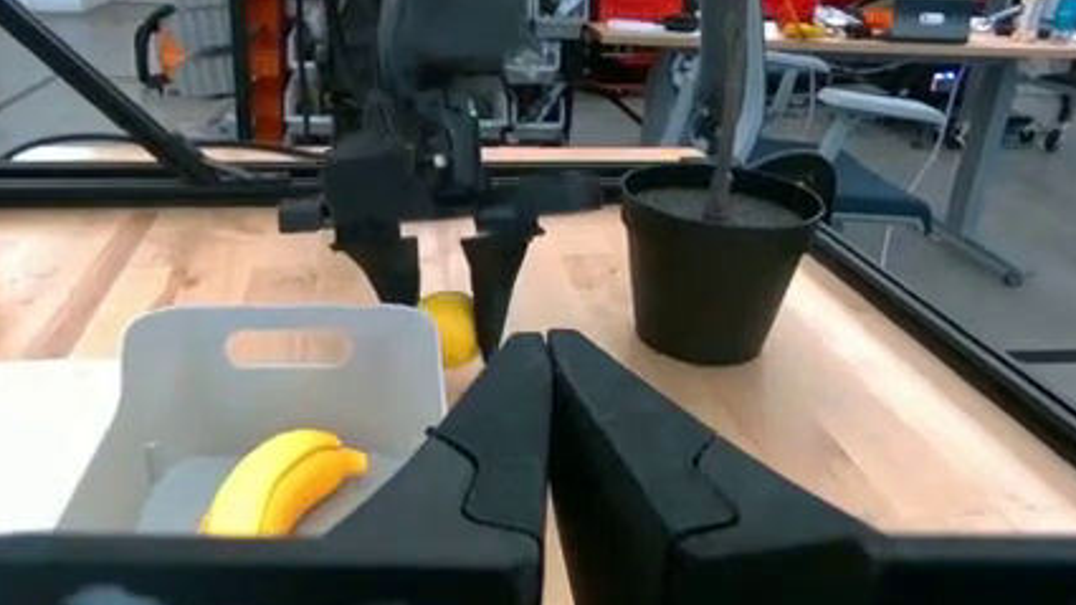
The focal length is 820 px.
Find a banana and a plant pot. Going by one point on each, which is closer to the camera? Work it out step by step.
Banana: at (297, 464), depth: about 34.9 cm
Plant pot: at (715, 269), depth: about 46.1 cm
Comparison: 34.9 < 46.1
Closer: banana
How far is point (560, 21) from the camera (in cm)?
233.2
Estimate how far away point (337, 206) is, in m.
0.424
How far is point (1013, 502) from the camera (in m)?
0.382
